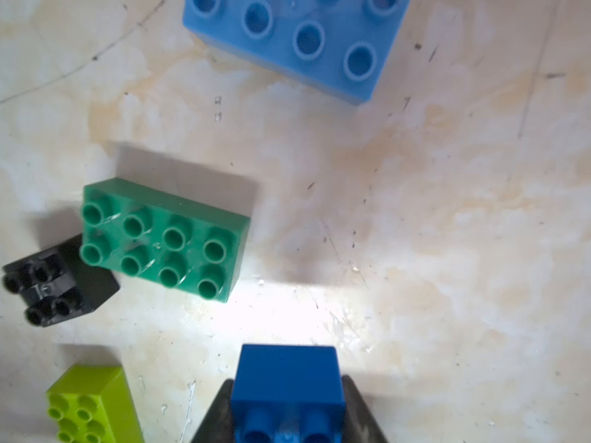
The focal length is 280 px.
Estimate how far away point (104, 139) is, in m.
0.12
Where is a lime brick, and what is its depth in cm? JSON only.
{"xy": [95, 426], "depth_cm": 14.7}
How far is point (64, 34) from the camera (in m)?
0.11
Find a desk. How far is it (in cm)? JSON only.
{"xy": [495, 255], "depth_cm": 12.0}
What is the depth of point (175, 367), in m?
0.16
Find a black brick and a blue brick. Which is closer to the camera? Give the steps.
Black brick: pixel (53, 285), depth ≈ 12.3 cm
Blue brick: pixel (284, 395), depth ≈ 7.6 cm
Depths: 7.6 < 12.3
Closer: blue brick
